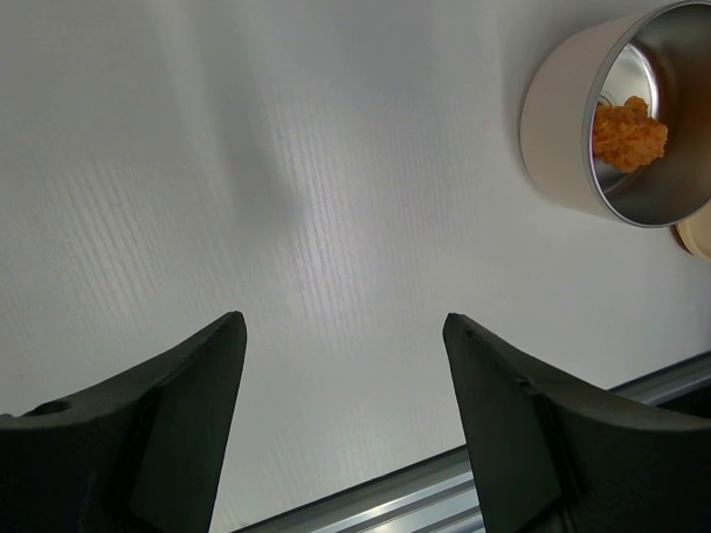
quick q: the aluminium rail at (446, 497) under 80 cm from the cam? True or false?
true
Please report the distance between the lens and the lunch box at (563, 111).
24.4 cm
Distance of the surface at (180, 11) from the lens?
21.6 cm
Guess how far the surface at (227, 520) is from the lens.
30.5 cm
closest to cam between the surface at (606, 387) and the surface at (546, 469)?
the surface at (546, 469)
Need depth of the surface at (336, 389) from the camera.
30.1 cm
